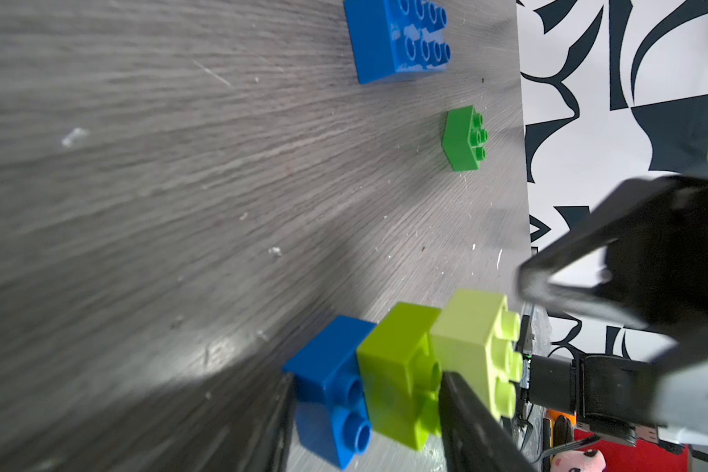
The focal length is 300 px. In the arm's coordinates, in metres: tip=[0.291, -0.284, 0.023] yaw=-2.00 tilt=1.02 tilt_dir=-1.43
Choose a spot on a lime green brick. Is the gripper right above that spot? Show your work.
Lime green brick: pixel (400, 369)
Spot straight below the gripper: (358, 391)
Gap right in the picture ≈ -0.005 m, ignoring height (the point only appears right of the landing spot because of the viewpoint)
Gap up in the picture ≈ 0.013 m
Picture right, in the arm's axes = (cos(yaw), sin(yaw)) = (cos(-2.00), sin(-2.00)) = (-0.416, -0.909)
Picture up, in the arm's axes = (-sin(yaw), cos(yaw)) = (0.909, -0.416)
Move = gap right × picture right + gap up × picture up = -0.005 × (-0.416, -0.909) + 0.013 × (0.909, -0.416) = (0.014, -0.001) m
Goal = tip + move = (0.291, -0.284) + (0.014, -0.001) = (0.305, -0.285) m
Distance to move = √(0.014² + (-0.001)²) = 0.014 m
Lined up (within 0.02 m)? 0.014 < 0.02, so yes
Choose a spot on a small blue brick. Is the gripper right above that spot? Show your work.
Small blue brick: pixel (331, 417)
Spot straight below the gripper: (358, 391)
Gap right in the picture ≈ -0.017 m
Gap up in the picture ≈ 0.002 m
Picture right, in the arm's axes = (cos(yaw), sin(yaw)) = (cos(-2.00), sin(-2.00)) = (-0.416, -0.909)
Picture up, in the arm's axes = (-sin(yaw), cos(yaw)) = (0.909, -0.416)
Move = gap right × picture right + gap up × picture up = -0.017 × (-0.416, -0.909) + 0.002 × (0.909, -0.416) = (0.009, 0.015) m
Goal = tip + move = (0.291, -0.284) + (0.009, 0.015) = (0.300, -0.269) m
Distance to move = √(0.009² + 0.015²) = 0.017 m
Lined up (within 0.02 m)? 0.017 < 0.02, so yes
